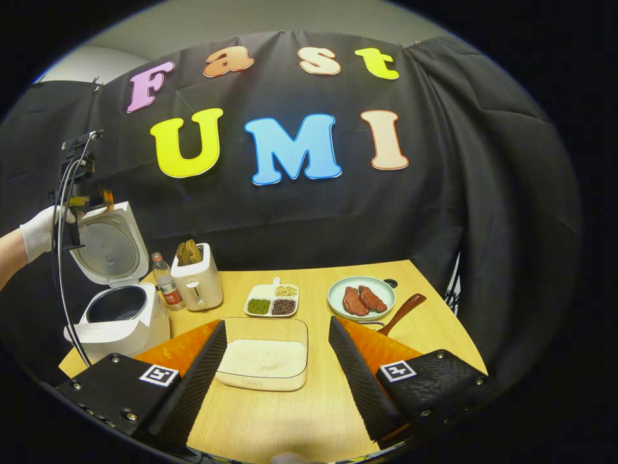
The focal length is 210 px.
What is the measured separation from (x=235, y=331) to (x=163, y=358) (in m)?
0.462

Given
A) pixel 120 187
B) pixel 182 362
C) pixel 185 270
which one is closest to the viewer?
pixel 182 362

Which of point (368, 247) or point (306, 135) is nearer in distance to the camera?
point (306, 135)

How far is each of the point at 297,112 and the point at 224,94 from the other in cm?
31.0

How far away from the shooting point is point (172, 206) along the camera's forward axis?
2.392ft

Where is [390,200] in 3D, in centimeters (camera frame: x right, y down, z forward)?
(34.2, -14.8, 80.7)

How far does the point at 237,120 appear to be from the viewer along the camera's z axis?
2.163ft

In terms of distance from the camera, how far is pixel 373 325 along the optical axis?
1.529 feet

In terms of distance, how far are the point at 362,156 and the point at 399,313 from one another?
65.0 cm

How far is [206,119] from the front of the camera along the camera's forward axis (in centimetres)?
62.8

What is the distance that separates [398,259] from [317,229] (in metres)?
0.419

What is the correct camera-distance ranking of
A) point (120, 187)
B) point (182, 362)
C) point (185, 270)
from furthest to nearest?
point (120, 187) → point (185, 270) → point (182, 362)

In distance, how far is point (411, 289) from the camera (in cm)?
59.8

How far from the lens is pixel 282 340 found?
43.5 centimetres

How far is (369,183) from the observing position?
2.574 ft

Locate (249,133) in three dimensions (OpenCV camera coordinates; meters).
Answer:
(-0.210, -0.430, 0.683)

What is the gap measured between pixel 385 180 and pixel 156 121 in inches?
40.08

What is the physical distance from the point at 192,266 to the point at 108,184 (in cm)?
72.9

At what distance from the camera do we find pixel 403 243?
87.0 centimetres

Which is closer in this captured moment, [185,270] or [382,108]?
[185,270]

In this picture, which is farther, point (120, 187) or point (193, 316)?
point (120, 187)

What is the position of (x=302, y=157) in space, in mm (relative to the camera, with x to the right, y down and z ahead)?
(-15, -317, 738)

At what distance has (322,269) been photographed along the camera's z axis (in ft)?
2.508
